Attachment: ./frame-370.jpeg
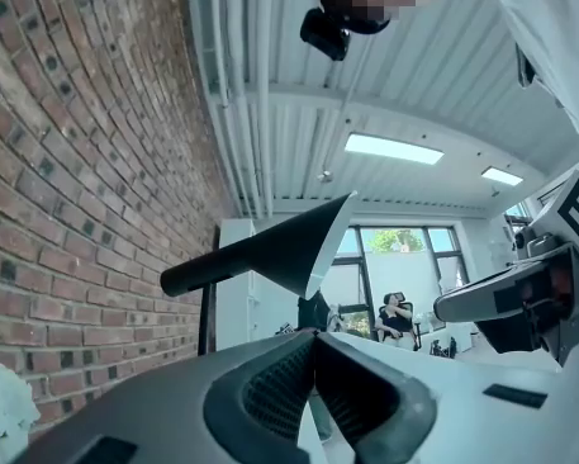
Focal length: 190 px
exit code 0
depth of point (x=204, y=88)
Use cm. 115 centimeters
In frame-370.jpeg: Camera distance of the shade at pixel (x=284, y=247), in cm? 20 centimeters
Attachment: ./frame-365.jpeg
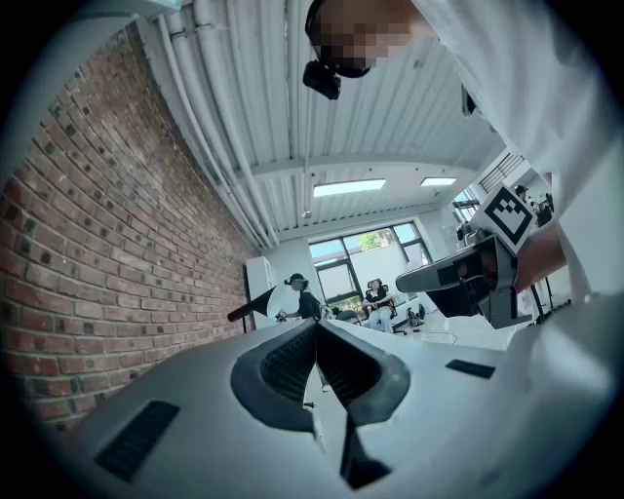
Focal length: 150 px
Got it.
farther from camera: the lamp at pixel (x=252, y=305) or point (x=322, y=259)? point (x=322, y=259)
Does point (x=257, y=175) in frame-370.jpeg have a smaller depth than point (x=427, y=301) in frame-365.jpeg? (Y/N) Y
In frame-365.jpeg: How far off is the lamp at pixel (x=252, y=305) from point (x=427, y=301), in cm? 375 centimeters
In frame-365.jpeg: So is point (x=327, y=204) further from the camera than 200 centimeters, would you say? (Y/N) Y
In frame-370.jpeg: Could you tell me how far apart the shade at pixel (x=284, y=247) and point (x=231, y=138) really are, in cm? 167 centimeters
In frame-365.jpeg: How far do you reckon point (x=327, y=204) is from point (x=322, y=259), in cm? 132 centimeters
